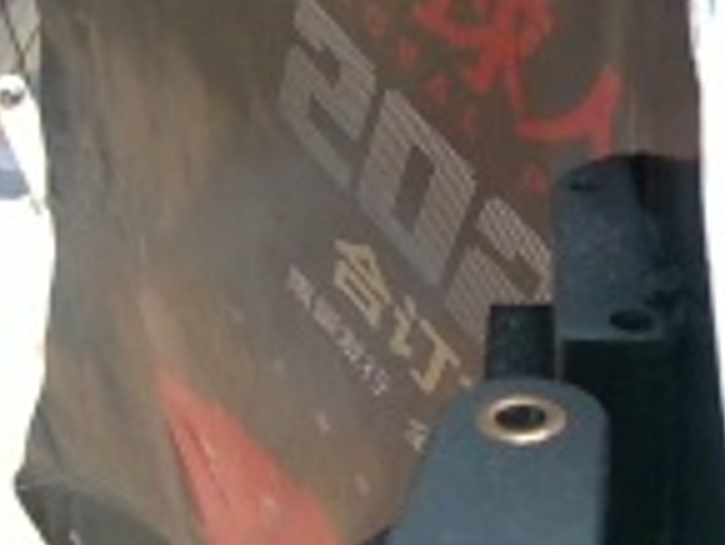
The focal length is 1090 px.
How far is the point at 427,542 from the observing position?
64mm

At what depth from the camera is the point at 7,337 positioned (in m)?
0.562

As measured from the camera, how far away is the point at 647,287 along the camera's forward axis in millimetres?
84

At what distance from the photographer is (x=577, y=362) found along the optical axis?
0.079 metres

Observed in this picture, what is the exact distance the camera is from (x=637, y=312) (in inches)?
3.20

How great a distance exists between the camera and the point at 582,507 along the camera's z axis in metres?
0.065
